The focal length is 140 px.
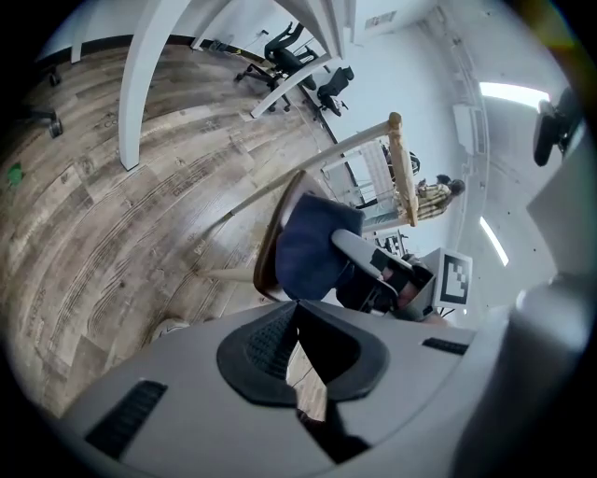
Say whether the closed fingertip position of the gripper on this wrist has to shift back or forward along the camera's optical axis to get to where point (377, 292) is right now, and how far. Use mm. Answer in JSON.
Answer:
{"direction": "forward", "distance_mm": 47}

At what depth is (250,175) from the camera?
742mm

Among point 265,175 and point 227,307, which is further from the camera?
point 265,175

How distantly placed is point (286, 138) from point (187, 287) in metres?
1.375

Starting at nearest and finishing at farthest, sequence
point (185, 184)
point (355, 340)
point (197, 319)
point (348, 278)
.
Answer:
point (355, 340), point (348, 278), point (197, 319), point (185, 184)

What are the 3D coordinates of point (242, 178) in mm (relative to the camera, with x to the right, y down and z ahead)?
(-283, -303, 697)

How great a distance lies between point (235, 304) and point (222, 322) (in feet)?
1.824

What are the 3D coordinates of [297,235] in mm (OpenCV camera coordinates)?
(1, 0, 191)

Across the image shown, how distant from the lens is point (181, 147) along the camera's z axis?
449 millimetres

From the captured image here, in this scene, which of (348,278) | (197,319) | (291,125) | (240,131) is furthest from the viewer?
(291,125)

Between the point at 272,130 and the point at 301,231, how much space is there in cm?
123.2

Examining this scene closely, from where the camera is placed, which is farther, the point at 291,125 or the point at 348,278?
the point at 291,125

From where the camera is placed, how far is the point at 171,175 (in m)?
0.413

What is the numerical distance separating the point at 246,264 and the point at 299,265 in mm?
502

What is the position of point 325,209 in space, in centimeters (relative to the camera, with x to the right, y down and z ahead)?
(4.1, -3.7, 19.5)

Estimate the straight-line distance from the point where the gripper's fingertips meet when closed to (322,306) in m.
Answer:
0.019

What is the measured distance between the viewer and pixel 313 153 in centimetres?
162.7

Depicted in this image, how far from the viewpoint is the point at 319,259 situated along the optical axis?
0.183 metres

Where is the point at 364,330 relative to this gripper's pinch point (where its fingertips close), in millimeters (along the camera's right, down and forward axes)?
(29, -2, -47)

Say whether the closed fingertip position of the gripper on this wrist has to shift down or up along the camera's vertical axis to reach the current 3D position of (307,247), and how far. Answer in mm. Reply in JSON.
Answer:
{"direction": "up", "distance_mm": 37}

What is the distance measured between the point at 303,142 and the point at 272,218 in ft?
5.364

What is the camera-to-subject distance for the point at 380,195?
166.6cm

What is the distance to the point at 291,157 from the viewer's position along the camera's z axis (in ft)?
3.788

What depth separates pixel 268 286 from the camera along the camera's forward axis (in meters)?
0.189

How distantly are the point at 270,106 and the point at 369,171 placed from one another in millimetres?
1287

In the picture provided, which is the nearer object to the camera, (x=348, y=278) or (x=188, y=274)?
(x=348, y=278)

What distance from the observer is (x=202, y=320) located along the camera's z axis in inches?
16.21
